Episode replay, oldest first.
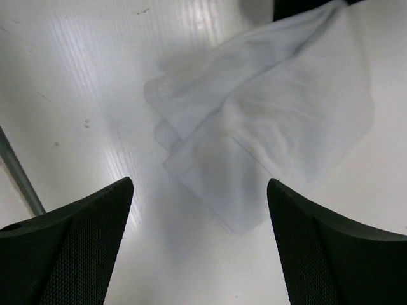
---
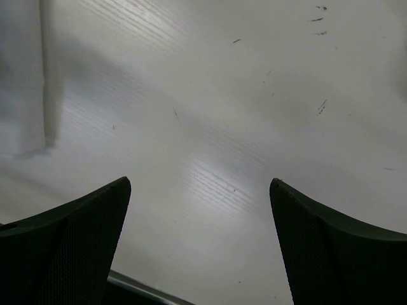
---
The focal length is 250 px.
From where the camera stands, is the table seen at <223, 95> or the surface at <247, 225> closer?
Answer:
The table seen at <223, 95>
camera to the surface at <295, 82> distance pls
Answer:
26.2 cm
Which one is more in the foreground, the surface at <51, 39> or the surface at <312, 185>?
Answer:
The surface at <51, 39>
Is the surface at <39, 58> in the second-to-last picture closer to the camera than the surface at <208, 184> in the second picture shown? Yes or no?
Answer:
Yes
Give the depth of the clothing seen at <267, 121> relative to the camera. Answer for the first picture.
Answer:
25.9 cm
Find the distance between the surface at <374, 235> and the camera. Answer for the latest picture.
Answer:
6.6 cm
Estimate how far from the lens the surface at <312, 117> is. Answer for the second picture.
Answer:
27.6 cm
